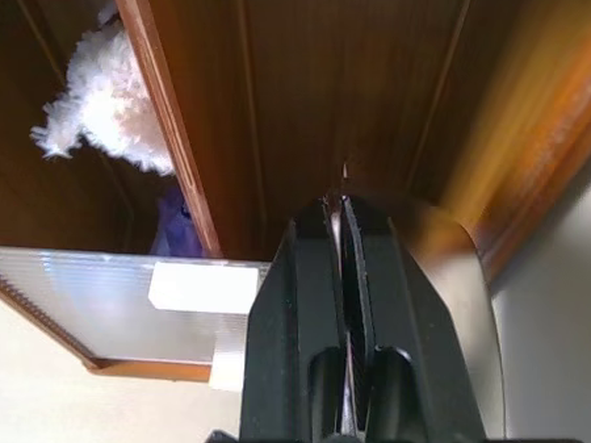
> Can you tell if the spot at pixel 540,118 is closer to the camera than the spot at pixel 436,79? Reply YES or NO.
YES
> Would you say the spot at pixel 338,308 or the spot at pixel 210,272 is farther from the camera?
The spot at pixel 210,272 is further.
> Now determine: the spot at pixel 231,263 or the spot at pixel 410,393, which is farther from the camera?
I think the spot at pixel 231,263.
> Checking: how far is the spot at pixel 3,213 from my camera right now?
The spot at pixel 3,213 sits about 40.8 centimeters away.
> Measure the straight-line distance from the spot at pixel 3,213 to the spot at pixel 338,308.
Straight line: 40.8 centimeters.
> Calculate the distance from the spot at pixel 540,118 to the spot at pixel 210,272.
Approximately 20.6 centimeters.
